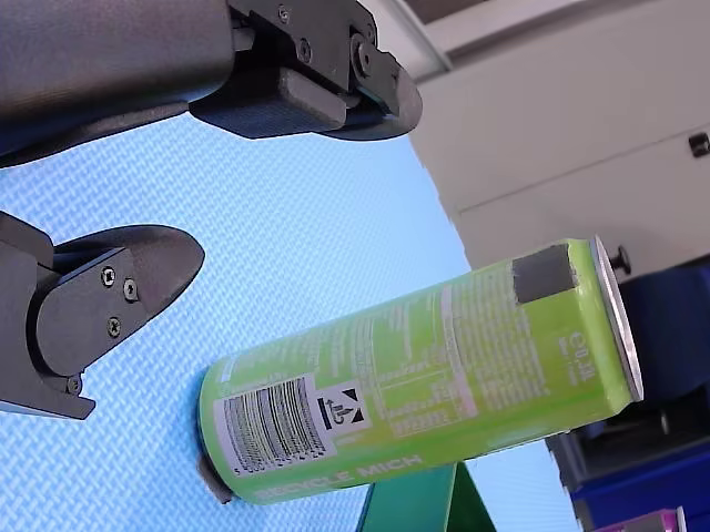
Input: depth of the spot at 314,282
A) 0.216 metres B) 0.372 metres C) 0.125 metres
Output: B
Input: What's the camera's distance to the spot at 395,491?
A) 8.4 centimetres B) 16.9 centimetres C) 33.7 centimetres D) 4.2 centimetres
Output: C
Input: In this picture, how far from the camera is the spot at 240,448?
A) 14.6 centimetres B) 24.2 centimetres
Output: B
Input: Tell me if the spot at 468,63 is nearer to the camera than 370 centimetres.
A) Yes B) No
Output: A
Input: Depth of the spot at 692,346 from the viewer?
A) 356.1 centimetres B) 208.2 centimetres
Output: B
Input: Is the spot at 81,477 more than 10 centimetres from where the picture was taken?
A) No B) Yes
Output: B
